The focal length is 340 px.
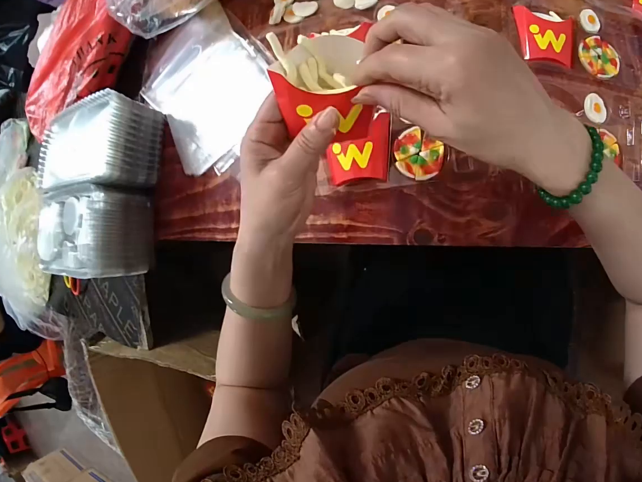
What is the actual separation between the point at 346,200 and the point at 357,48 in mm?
205

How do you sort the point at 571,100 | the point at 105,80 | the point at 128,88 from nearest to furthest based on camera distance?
the point at 571,100 < the point at 105,80 < the point at 128,88

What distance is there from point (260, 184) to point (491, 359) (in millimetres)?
207

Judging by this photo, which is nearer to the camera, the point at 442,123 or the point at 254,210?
the point at 442,123

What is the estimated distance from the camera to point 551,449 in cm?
15.3

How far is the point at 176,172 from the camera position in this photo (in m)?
0.486

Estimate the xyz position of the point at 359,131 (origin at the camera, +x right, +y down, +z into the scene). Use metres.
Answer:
(0.028, -0.082, 0.247)

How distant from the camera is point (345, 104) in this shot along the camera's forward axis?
0.218m

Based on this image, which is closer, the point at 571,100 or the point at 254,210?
the point at 254,210

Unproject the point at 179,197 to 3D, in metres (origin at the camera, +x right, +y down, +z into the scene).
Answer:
(-0.216, -0.064, 0.485)

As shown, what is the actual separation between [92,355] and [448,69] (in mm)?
781

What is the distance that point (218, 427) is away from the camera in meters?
0.269

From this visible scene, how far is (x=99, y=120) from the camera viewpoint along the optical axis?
374mm

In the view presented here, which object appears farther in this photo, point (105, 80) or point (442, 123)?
point (105, 80)

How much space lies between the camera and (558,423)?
0.536ft

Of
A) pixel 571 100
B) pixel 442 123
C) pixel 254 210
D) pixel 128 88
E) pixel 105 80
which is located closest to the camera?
pixel 442 123

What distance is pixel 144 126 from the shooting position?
43.9cm

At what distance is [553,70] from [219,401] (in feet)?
1.668

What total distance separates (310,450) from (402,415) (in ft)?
0.215

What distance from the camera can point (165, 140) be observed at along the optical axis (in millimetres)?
484

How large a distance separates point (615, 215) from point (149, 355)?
0.637 metres

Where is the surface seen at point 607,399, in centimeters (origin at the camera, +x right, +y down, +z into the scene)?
(17.1, 10.1, 13.8)

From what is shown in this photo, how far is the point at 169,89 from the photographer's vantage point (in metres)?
0.462
